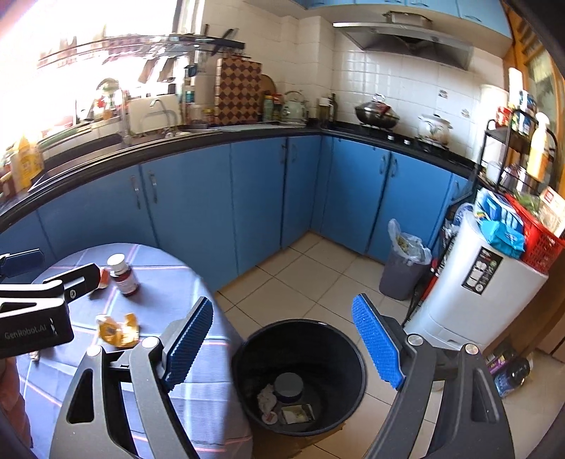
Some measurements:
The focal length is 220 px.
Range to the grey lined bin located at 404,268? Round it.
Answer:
Looks like 98 centimeters.
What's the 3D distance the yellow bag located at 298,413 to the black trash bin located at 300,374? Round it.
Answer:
Best guess: 11 centimeters.
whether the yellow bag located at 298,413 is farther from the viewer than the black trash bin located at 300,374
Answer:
No
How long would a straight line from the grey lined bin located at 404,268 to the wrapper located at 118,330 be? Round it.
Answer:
Close to 115 centimeters.
